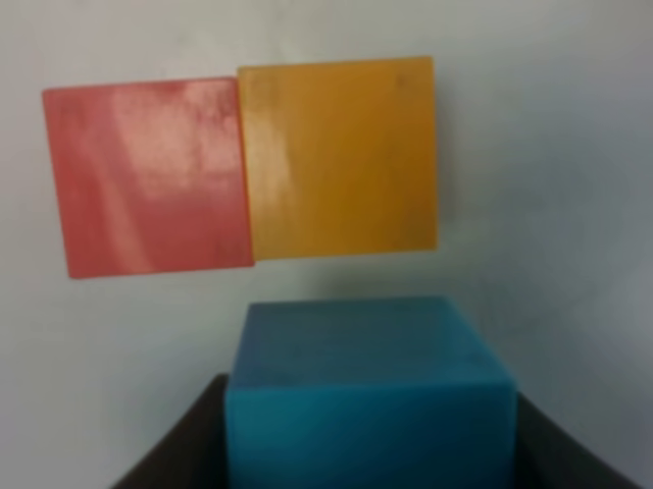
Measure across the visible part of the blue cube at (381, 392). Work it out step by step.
True size ≈ 4.8 cm
Edges: (227, 392), (515, 392)
Size in the image = 515 − 227 = 288 px
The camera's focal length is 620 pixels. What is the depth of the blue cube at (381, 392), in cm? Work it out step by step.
Distance = focal length × true size / size in the image = 620 × 4.8 / 288 = 10.3 cm
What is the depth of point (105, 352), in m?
0.179
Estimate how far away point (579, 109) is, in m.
0.170
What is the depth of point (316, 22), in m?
0.165
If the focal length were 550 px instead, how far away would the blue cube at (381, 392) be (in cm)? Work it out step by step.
Distance = focal length × true size / size in the image = 550 × 4.8 / 288 = 9.2 cm
